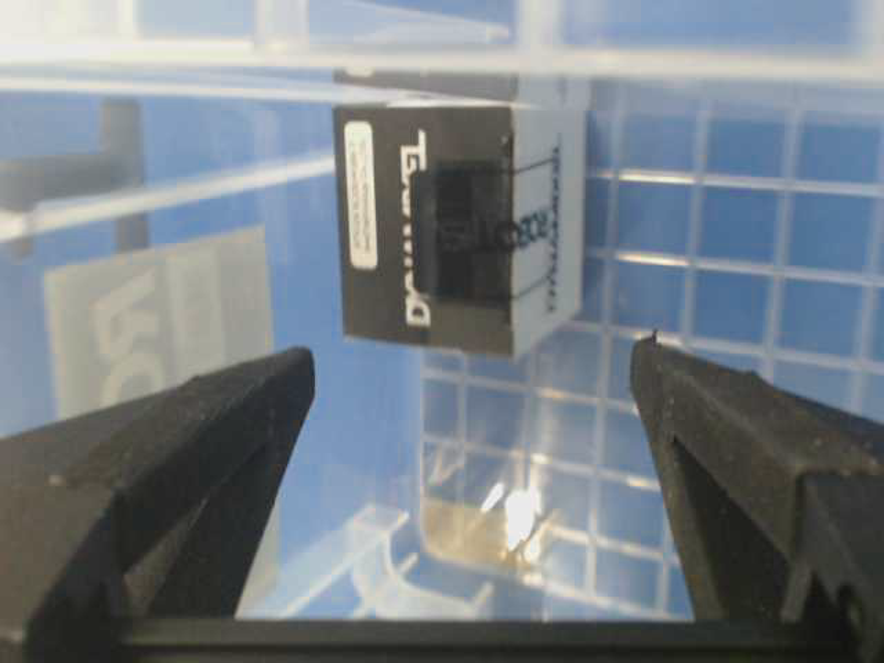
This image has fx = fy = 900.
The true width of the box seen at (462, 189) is 0.06 m.
